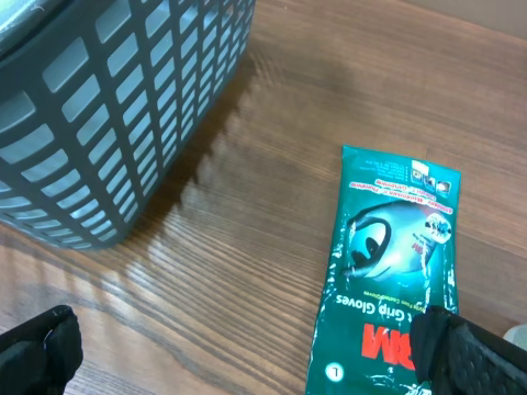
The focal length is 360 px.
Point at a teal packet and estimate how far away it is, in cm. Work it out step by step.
Location: (390, 273)
Edge pixels: (328, 270), (456, 290)
Apparent size = sqrt((456 - 328)^2 + (290 - 270)^2) = 130 px
Physical size: about 12.8 cm
Depth = focal length * physical size / apparent size = 360 * 12.8 / 130 = 35.4 cm
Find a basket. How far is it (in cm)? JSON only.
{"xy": [56, 99], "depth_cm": 16.4}
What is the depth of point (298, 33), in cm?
52.7
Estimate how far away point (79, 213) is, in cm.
25.0
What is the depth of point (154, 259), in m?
0.36
